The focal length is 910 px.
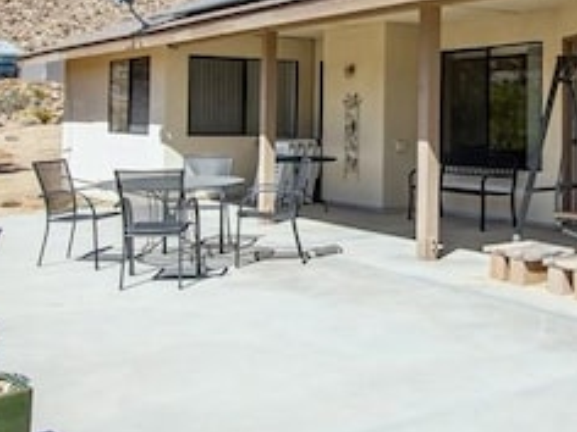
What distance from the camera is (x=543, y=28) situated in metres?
11.2

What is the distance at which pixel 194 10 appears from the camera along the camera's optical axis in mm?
14514

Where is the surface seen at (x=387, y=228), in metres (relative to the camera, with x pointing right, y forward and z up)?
(1.26, 11.67, -0.16)

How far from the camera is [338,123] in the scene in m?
14.7

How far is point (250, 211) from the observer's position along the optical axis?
13.9 meters

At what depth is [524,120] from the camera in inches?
462

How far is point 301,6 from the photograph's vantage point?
10.1 meters

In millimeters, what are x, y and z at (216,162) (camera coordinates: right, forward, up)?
(-911, 12487, 726)

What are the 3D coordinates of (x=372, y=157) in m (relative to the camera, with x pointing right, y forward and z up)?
(1.27, 13.79, 0.88)

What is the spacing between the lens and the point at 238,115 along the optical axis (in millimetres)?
16151

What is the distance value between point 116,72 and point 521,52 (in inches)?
358

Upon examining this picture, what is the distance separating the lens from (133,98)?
1740cm

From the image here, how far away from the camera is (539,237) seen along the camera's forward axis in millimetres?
10856

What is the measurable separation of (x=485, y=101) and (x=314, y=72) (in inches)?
179

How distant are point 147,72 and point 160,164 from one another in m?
1.86
